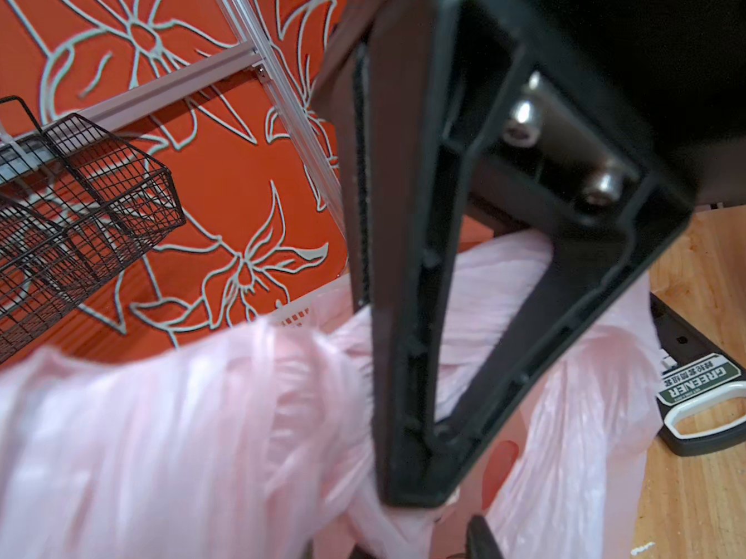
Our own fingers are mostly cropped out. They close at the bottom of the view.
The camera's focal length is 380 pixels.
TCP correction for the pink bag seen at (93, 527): 2in left; 2in up
